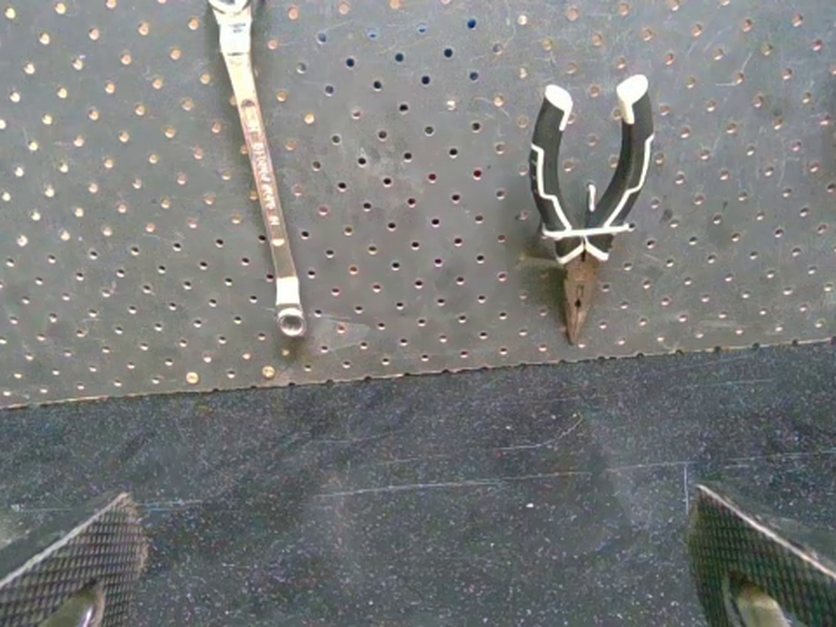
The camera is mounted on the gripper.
Determine the axial distance between the fingertips and the pliers @ <582, 237>. Measure in inches. A rough figure will do.
~9 in.
Is the pointing axis of your fingers within 2 in of the wrench? Write 1 for yes and 0 for no.
0
to reach the pliers @ <582, 237> do the jaws go right? Write 1 for yes and 0 for no.
1
How far back from the lens is the wrench? Measure in inches. A rough figure will do.
~11 in.
